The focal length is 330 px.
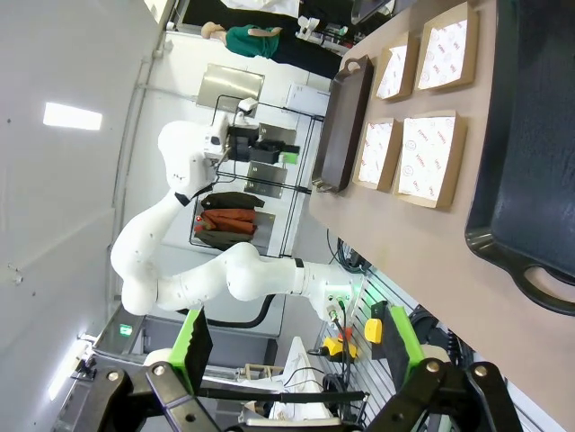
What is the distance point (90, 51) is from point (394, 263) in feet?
9.936

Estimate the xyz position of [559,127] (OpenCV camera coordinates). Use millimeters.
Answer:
(283, -101, 245)

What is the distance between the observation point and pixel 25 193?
1820 mm

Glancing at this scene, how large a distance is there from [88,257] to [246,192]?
88.19 inches

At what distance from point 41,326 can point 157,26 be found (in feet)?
12.678

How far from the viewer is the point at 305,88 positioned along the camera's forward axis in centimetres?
424.4

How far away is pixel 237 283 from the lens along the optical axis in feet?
2.975

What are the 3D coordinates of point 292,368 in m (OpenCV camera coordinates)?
(0.014, 0.570, 1.202)

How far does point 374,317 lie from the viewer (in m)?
0.816

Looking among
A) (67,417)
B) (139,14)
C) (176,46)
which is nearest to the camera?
(67,417)

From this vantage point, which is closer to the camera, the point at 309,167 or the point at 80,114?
the point at 80,114

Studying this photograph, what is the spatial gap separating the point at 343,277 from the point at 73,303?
122.20 inches

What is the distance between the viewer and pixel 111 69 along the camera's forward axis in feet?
9.149

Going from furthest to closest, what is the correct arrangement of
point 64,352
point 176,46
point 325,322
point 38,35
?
point 176,46
point 64,352
point 38,35
point 325,322

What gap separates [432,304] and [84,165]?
10.718 ft

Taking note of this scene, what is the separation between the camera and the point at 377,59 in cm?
75.8

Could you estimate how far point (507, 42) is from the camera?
0.305m

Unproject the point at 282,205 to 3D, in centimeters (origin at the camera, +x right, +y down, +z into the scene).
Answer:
(-8.7, -25.4, 453.3)

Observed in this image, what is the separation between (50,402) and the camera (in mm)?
2191

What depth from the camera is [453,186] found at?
16.89 inches

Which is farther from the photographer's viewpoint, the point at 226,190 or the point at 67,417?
the point at 226,190

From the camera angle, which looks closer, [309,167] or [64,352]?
[64,352]

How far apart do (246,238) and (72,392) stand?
2.862m
